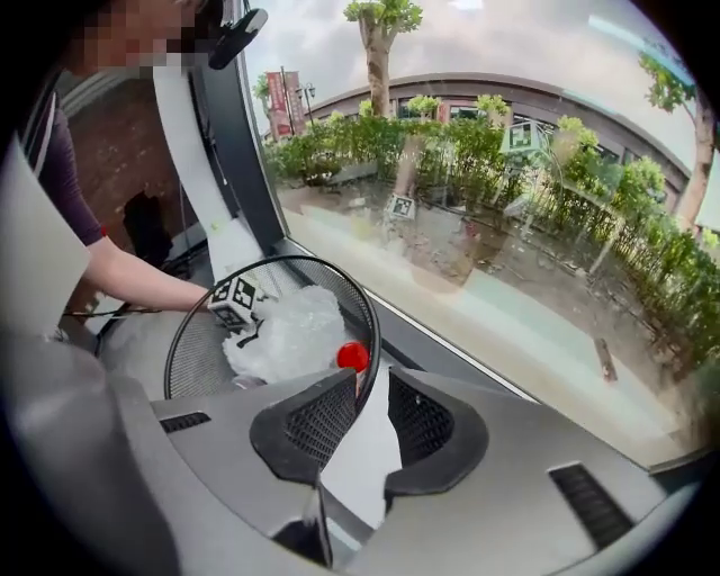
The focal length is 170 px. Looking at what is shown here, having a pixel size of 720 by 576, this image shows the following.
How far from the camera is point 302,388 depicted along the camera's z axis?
74mm

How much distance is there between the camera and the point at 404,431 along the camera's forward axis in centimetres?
7.9

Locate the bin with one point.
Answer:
(198, 349)

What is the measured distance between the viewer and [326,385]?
0.081 m

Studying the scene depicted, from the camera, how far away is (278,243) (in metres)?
0.629

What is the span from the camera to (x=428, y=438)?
6.1 cm

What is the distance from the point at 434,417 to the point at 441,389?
0.014m

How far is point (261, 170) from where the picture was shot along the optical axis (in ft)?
1.487

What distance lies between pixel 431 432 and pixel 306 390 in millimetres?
62

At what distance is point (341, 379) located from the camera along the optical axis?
0.290ft

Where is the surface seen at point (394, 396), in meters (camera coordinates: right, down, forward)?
(0.018, 0.066, 0.092)

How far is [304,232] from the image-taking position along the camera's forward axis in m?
0.650

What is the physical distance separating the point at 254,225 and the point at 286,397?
65.7 cm

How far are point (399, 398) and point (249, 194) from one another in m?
0.681

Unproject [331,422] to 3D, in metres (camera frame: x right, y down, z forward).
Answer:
(-0.019, 0.074, 0.078)
